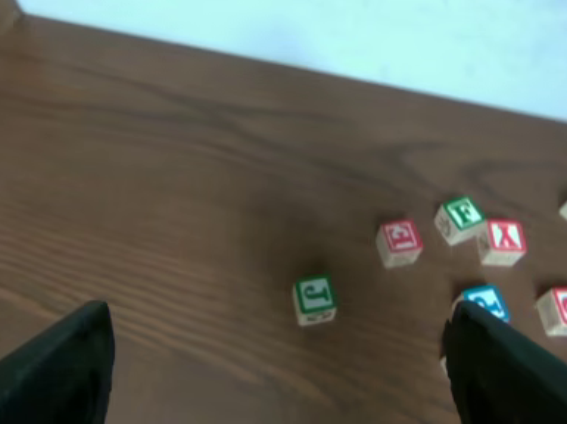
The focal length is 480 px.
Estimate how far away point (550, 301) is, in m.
0.393
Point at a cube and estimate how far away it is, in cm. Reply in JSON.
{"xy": [564, 305], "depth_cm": 38.6}
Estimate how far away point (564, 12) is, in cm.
43.9
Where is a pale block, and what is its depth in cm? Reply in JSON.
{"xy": [398, 237], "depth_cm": 42.1}
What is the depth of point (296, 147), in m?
0.516
